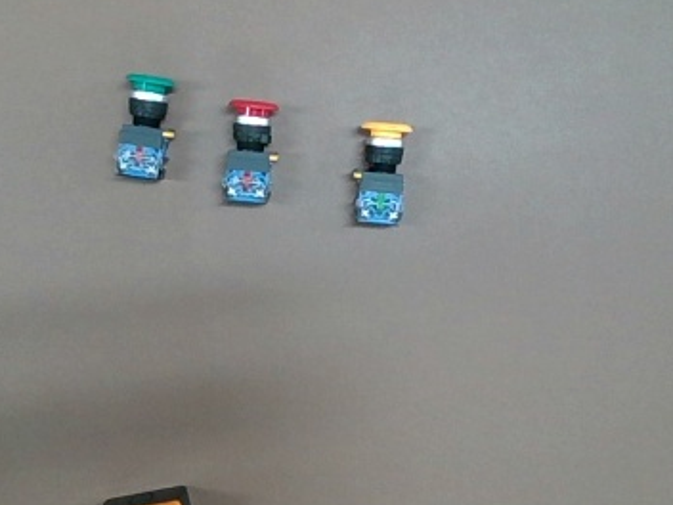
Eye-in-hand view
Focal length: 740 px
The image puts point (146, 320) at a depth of 23.3 inches.
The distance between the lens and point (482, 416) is 23.9 inches.
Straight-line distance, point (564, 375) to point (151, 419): 13.3 inches.
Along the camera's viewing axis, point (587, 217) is 23.4 inches out.
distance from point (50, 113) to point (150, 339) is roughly 7.7 inches
